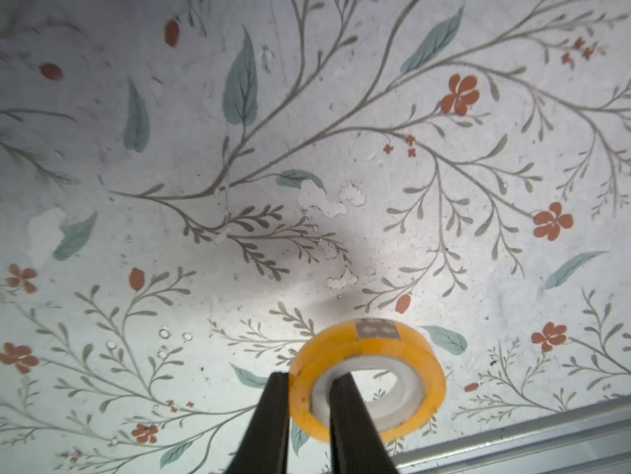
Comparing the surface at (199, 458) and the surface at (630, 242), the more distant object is the surface at (199, 458).
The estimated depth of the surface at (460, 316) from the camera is 13.7 centimetres.
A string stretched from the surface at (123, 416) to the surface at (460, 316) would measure 19.6 centimetres.
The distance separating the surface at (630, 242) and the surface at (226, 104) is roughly 19.4 centimetres.
